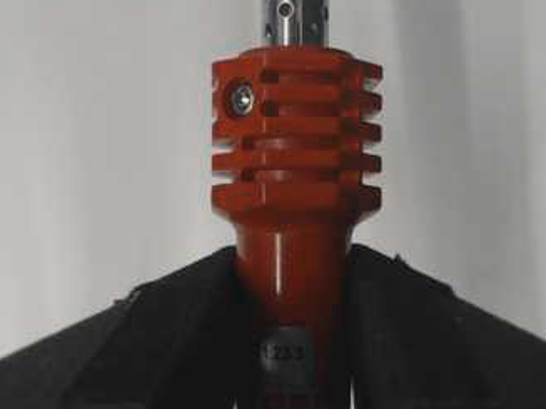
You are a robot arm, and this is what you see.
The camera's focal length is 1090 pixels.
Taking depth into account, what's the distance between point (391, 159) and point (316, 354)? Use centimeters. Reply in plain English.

As the crow flies, point (391, 159) to point (316, 354) is 7.0 centimeters.

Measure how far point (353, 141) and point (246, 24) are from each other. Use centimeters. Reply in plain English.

Straight-line distance, point (353, 141) to point (246, 24): 5.8 centimeters.

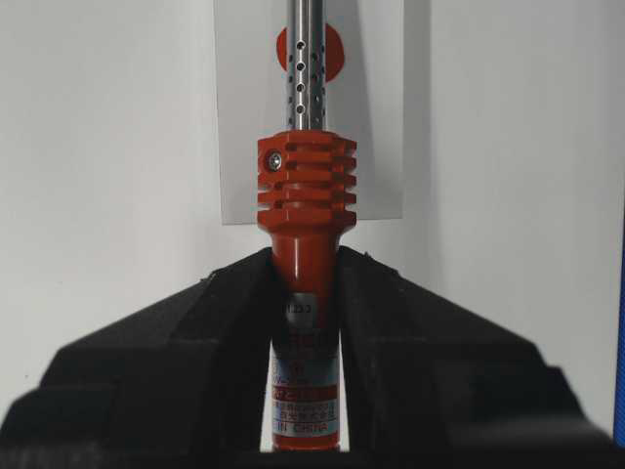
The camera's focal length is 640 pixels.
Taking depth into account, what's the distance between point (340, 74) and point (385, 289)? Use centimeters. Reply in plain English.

As the crow flies, point (340, 74) to point (385, 289) is 9.5 centimeters.

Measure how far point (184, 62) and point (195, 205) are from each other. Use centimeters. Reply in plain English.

Straight-line distance, point (184, 62) to point (195, 205): 4.4 centimeters.

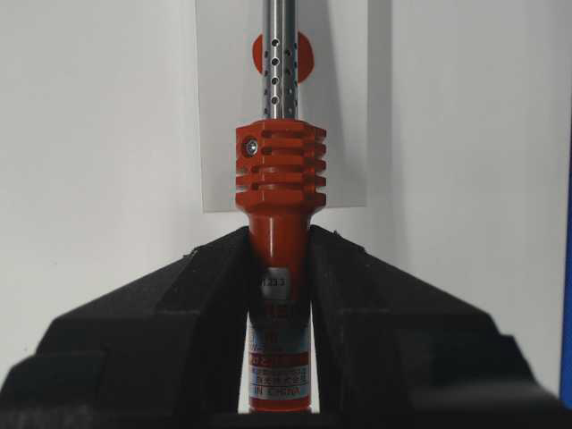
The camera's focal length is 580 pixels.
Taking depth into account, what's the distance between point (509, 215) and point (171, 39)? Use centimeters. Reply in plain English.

As the crow flies, point (509, 215) to point (171, 39) is 13.9 centimeters.

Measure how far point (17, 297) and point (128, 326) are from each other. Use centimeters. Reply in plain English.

Straight-line distance, point (17, 297) to point (128, 326): 14.2 centimeters.

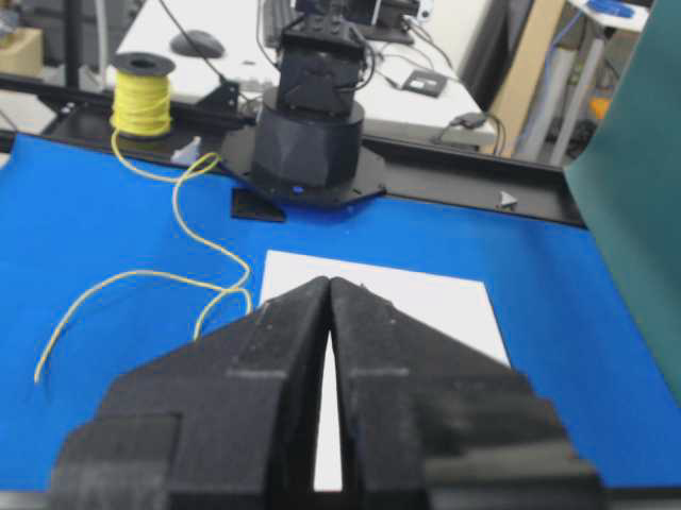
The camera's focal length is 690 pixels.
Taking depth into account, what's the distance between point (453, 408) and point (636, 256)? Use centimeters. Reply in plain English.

As the crow flies, point (453, 408) to point (636, 256) is 66.9 centimeters.

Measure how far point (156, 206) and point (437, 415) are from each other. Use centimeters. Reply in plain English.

Straight-line distance, point (156, 206) to point (437, 415): 66.3 centimeters.

